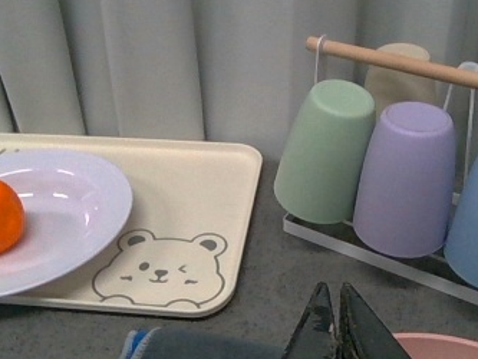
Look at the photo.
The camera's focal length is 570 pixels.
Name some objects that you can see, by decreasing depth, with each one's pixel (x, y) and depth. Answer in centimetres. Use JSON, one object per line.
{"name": "beige cup", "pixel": [388, 86], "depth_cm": 52.7}
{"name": "green cup", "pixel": [316, 180], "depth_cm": 47.0}
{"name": "purple cup", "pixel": [402, 208], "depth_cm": 43.0}

